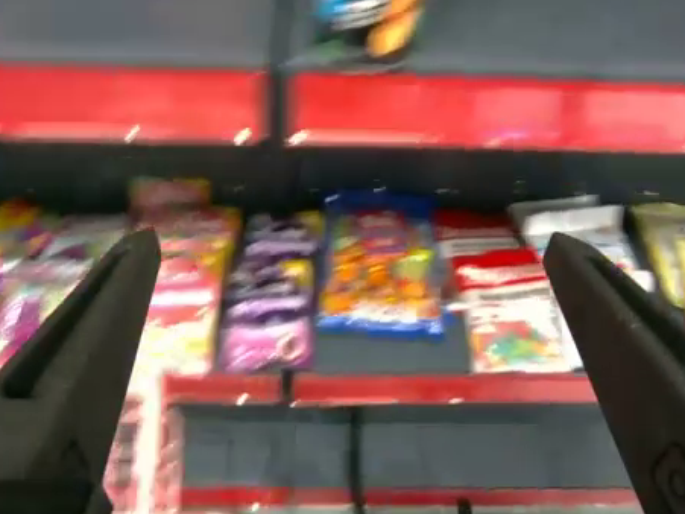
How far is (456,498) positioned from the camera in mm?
927

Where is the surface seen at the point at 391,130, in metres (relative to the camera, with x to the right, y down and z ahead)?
(0.029, -0.076, 0.301)

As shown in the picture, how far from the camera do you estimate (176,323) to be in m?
0.62

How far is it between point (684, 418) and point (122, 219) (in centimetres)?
76.7

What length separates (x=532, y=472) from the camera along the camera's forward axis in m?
0.96

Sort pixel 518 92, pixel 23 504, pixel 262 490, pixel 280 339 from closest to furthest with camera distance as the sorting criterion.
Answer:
pixel 23 504, pixel 518 92, pixel 280 339, pixel 262 490

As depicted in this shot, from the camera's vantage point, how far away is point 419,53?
0.984ft

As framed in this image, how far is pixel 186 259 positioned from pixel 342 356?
24.7 cm

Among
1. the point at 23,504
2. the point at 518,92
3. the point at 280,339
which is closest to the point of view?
the point at 23,504

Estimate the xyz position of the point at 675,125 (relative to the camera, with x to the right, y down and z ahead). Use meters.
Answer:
(0.200, -0.079, 0.308)

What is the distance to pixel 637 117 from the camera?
30.4cm

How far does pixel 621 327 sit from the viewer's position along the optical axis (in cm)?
9.7

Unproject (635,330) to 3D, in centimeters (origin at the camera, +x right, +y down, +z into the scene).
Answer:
(5.4, 1.4, 9.3)

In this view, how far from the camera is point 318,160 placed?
722mm

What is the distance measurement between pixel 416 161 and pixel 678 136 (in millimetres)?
439

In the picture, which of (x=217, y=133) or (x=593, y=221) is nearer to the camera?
(x=217, y=133)

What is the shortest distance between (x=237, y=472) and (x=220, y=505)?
0.206ft

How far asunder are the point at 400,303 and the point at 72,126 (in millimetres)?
449

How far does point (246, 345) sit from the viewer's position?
61.1cm

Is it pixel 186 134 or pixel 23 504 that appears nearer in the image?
pixel 23 504

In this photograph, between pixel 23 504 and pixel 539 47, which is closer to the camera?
pixel 23 504

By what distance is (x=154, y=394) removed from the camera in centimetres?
36.4
